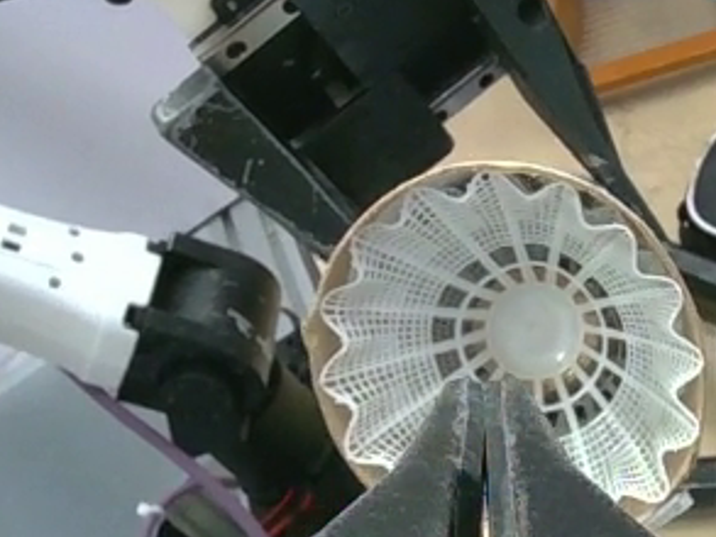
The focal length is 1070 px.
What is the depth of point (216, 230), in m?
0.833
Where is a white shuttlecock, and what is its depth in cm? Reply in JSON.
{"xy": [502, 277], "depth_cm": 17.9}
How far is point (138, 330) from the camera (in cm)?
49.3
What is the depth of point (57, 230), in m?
0.507
